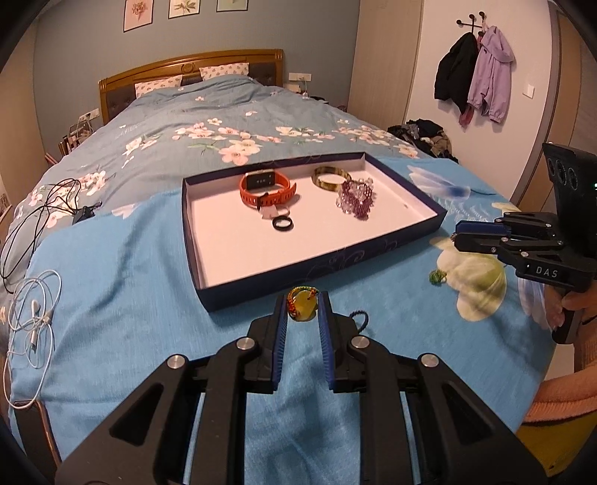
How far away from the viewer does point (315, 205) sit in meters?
0.29

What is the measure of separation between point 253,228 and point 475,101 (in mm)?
1651

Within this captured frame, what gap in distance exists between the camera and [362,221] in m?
0.27

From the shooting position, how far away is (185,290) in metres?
0.18

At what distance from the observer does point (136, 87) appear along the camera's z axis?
125.1cm

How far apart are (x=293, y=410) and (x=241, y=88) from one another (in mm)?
1889

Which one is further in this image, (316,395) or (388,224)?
(388,224)

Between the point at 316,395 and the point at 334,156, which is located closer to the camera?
the point at 316,395

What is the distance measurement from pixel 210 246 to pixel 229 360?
176 mm

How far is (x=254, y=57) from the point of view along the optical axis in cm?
159.9

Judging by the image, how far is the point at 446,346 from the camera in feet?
0.51

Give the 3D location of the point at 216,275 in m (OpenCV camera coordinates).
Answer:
(-0.076, 0.031, 0.198)

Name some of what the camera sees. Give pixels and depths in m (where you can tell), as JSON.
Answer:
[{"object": "green-stone ring", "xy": [437, 277]}, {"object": "black ring", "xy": [282, 223]}, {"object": "red-green beaded cord", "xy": [302, 305]}, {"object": "tray", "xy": [261, 285], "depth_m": 0.175}, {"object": "purple bead bracelet", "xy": [355, 197]}, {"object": "orange smartwatch", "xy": [267, 188]}]

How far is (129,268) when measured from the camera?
0.19m

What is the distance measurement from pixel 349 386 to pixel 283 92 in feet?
6.37

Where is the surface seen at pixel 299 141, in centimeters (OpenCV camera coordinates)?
(-0.5, -31.0, 67.9)

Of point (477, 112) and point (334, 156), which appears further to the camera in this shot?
point (477, 112)

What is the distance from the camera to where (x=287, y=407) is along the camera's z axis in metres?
0.12
